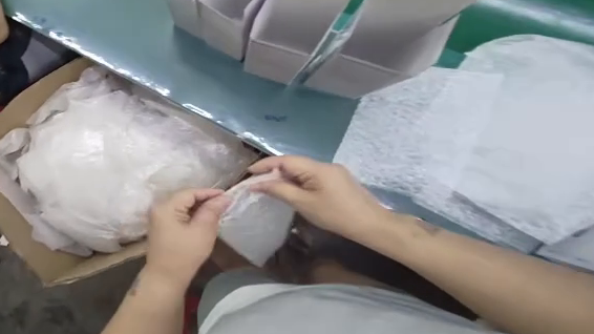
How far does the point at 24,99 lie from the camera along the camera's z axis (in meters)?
0.54

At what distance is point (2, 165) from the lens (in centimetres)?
62.3

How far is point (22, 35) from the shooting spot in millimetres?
577

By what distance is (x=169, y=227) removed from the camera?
0.33 meters

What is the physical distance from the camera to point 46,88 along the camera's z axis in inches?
22.19

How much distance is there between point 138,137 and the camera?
66.7cm

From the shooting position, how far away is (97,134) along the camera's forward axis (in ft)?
2.02

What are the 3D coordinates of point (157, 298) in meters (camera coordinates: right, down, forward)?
(-0.120, 0.163, 0.320)

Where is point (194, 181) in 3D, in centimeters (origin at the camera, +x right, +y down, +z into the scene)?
(-19.1, 4.8, 71.0)

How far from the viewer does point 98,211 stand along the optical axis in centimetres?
62.9

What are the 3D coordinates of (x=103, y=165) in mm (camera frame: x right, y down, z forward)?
(-363, 16, 622)

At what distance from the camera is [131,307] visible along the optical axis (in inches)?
12.42
